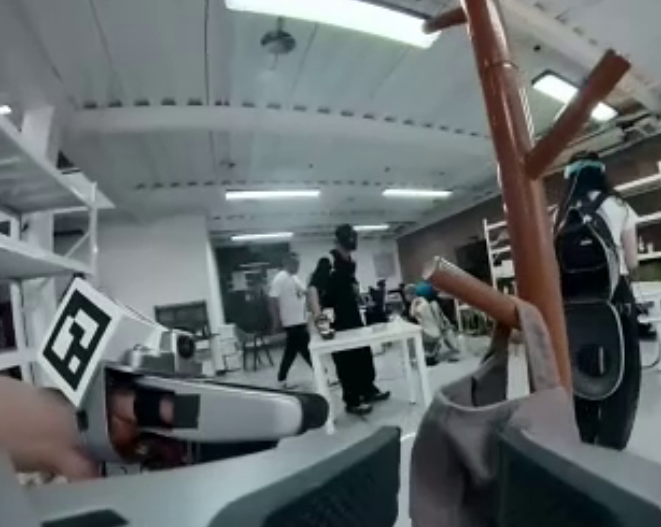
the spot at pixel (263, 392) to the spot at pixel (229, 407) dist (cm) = 2.0
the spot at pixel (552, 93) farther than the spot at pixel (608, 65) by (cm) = 193.3
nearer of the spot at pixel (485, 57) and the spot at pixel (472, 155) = spot at pixel (485, 57)
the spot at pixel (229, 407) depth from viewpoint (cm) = 17.0
